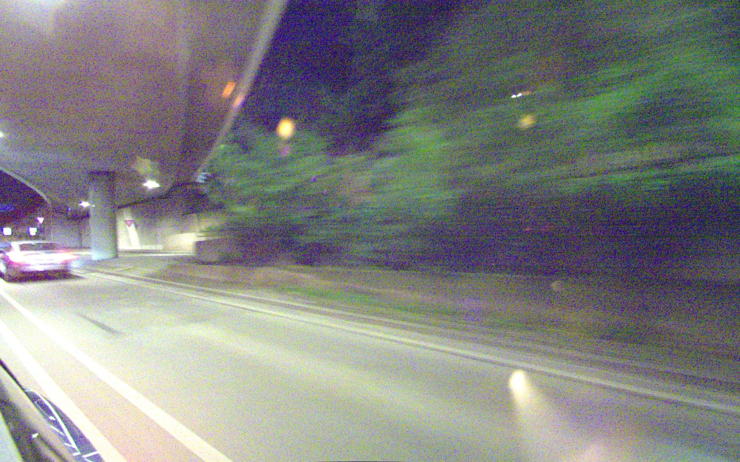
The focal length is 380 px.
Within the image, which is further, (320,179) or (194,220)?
(194,220)

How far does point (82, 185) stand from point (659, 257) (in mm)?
31407

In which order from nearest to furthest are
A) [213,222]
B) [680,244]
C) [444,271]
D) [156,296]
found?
[680,244] → [444,271] → [156,296] → [213,222]

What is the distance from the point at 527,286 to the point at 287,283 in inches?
227

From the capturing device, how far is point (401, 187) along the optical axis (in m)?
7.02

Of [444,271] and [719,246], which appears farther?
[444,271]

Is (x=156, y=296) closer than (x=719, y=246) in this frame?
No

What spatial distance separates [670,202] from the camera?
5271mm

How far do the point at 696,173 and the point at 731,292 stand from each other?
61.3 inches

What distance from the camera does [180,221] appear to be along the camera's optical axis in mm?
36270

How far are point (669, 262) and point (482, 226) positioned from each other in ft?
8.88

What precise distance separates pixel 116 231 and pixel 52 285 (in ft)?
35.3

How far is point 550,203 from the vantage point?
233 inches

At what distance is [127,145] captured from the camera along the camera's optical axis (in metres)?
16.6

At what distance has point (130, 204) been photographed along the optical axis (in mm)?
40388

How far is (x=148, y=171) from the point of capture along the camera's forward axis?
22.6 metres

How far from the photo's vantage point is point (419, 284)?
686cm

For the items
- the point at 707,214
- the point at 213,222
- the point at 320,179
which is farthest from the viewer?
the point at 213,222

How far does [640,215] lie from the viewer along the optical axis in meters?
5.01

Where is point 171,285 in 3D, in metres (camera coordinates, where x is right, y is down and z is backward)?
(-5.86, 1.64, -11.68)

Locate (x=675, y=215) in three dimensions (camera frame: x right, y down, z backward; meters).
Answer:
(3.73, -0.16, -4.62)

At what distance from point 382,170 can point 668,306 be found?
4774 millimetres

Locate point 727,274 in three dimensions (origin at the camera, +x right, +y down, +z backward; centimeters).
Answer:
(427, 51, -452)
